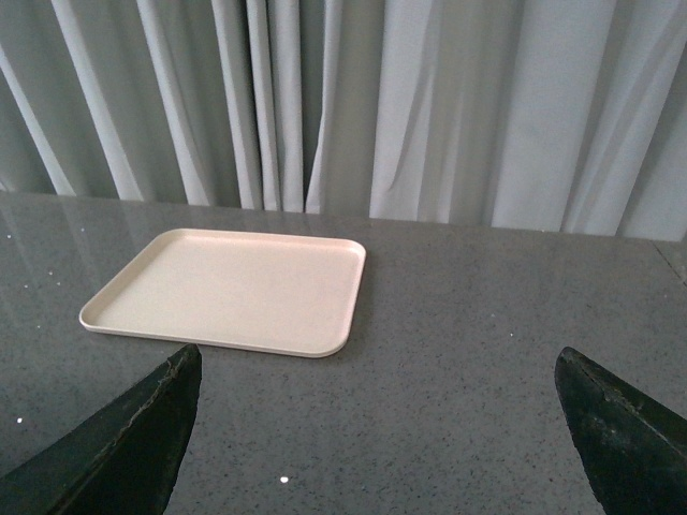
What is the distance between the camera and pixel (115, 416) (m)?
0.073 metres
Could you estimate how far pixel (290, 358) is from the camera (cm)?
43.1 centimetres
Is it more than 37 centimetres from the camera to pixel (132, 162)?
Yes
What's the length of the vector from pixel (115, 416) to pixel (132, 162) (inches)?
29.3 inches
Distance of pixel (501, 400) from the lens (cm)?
38.3 centimetres
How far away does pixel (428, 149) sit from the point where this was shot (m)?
0.597 metres
